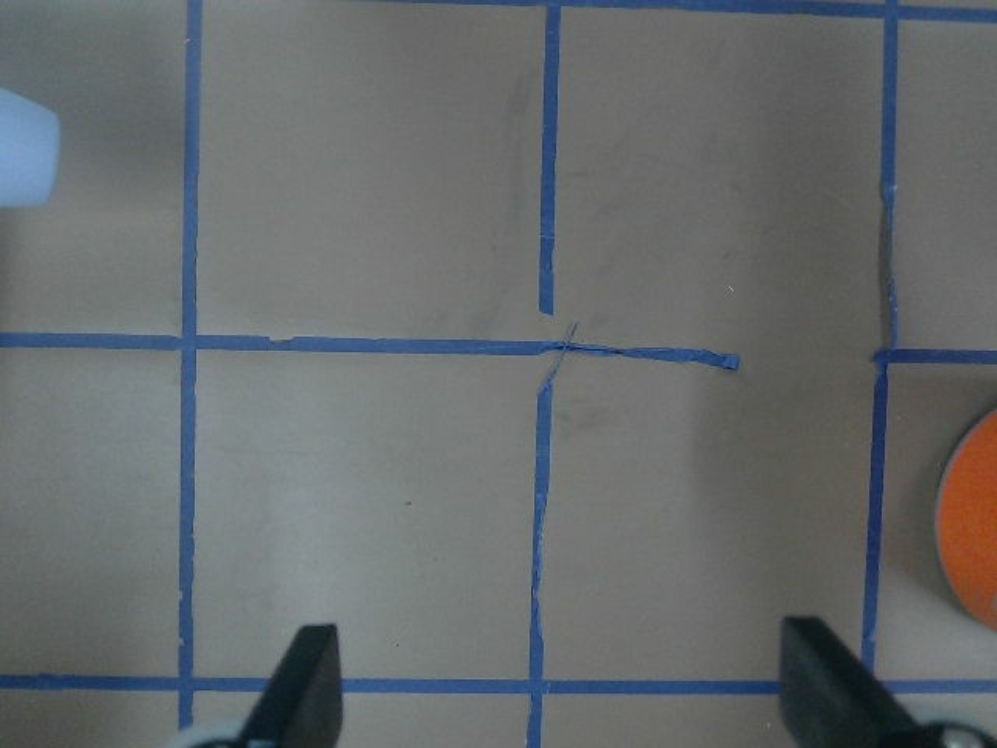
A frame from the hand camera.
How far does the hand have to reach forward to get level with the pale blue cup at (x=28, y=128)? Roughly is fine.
In the gripper's forward direction, the gap from the tips to the pale blue cup at (x=28, y=128) measures 27 cm.

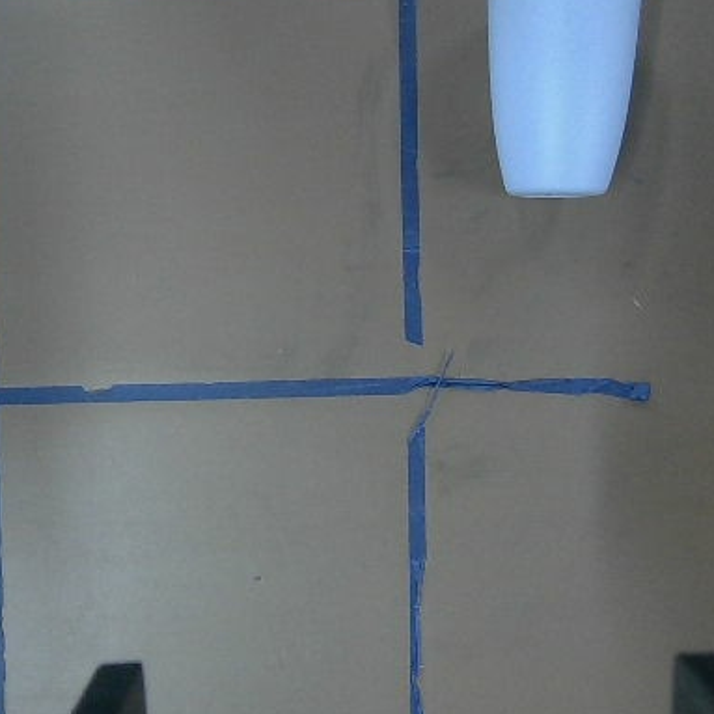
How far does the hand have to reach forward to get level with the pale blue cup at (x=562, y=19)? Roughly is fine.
In the gripper's forward direction, the gap from the tips to the pale blue cup at (x=562, y=19) measures 29 cm.

